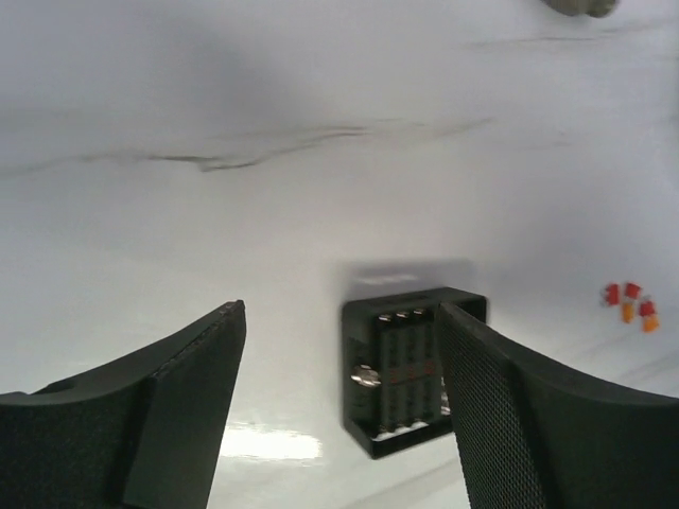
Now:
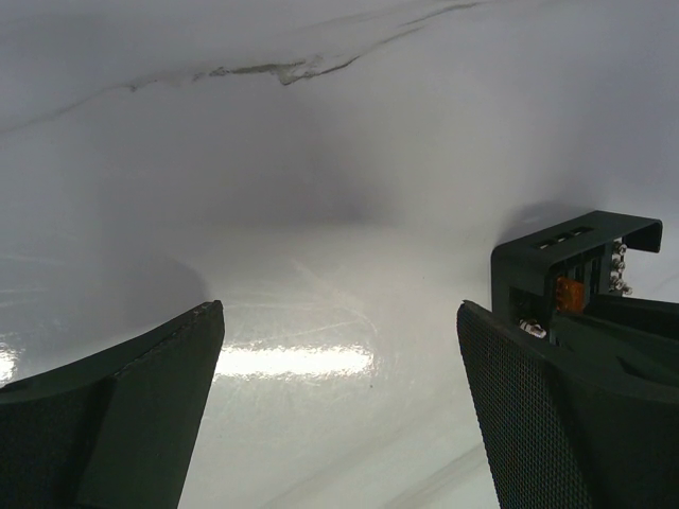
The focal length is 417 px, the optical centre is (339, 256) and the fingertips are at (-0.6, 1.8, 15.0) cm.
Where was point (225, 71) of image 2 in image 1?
[159, 157]
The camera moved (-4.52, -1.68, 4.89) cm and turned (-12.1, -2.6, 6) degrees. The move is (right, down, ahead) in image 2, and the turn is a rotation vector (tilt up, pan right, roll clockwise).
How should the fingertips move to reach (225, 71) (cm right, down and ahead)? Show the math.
In image 1: (159, 157)
Lens distortion: small
Without the rotation = (159, 157) rotated by (12.1, 2.6, -6) degrees = (155, 81)
Disparity in x = 155 - 225 = -70 px
Pixels from centre = 155 - 339 = -184 px
Depth = (focal length * move right - pixels from centre * move ahead) / disparity = (417 * (-4.52) - (-184) * 4.89) / (-70) = (-1884.84 - (-899.76)) / (-70) = -985.08 / (-70) = 14.1 cm
Right of the camera = (x - centre x) * depth / focal length = (225 - 339) * 14.1 / 417 = -3.9 cm
Down from the camera = (y - centre y) * depth / focal length = (71 - 256) * 14.1 / 417 = -6.3 cm
Offset = (right, down, depth) - fingertips = (-3.9, -6.3, 14.1) - (-0.6, 1.8, 15.0) = (-3.3, -8.1, -0.9) cm
Is that point where the fingertips would close? no
